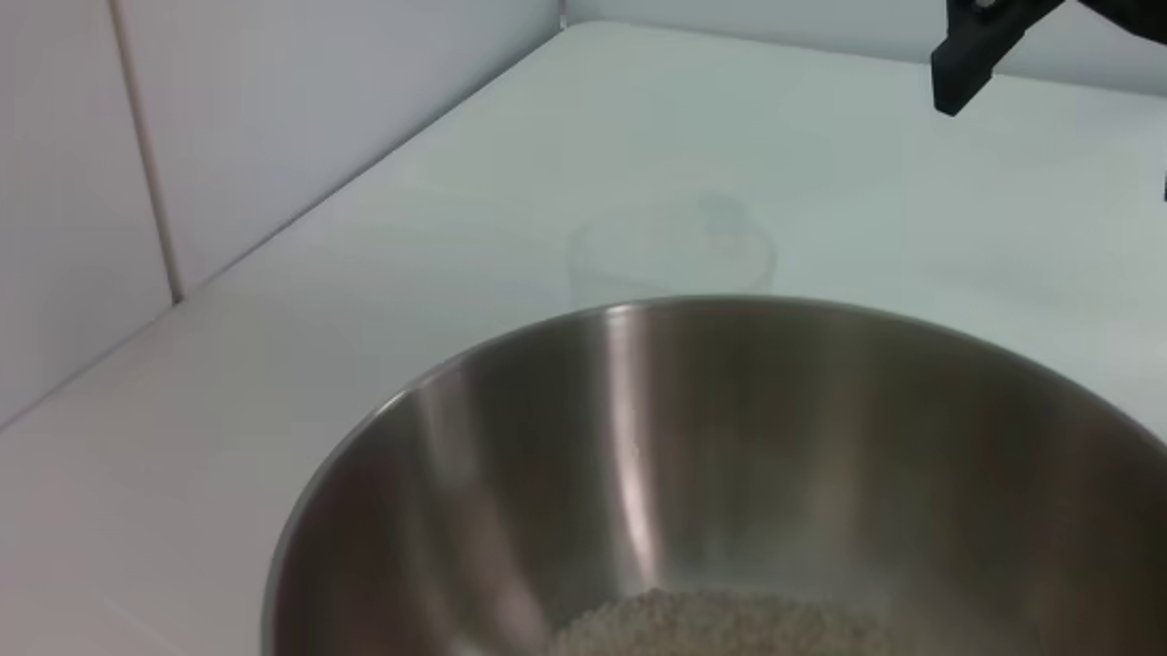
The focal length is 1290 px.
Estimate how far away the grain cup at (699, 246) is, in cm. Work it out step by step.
Actual span ≈ 9.3 cm
Endpoints: (569, 256), (770, 241)
Span in pixels = sqrt((770 - 569)^2 + (256 - 241)^2) = 202 px
Depth = focal length * actual span / span in pixels = 1290 * 9.3 / 202 = 59.4 cm
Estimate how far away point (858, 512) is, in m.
0.39
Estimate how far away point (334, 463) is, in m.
0.32
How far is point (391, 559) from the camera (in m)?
0.34
